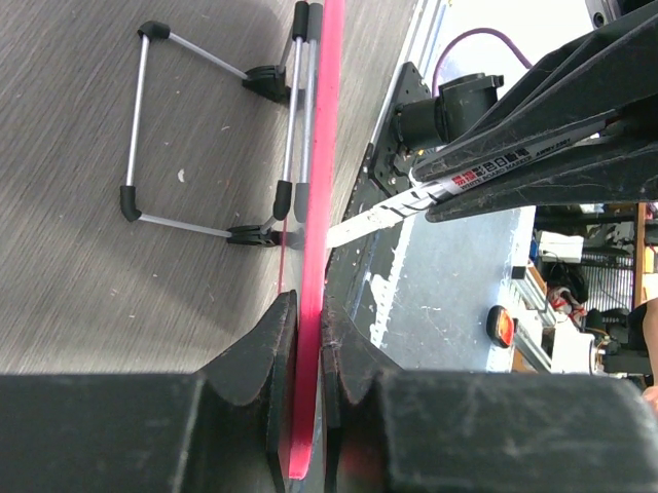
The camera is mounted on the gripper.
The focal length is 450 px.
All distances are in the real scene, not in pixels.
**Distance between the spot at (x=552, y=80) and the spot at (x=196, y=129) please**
Around 11.1 inches

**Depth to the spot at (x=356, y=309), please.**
Around 20.5 inches

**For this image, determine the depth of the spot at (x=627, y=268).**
Around 132.2 inches

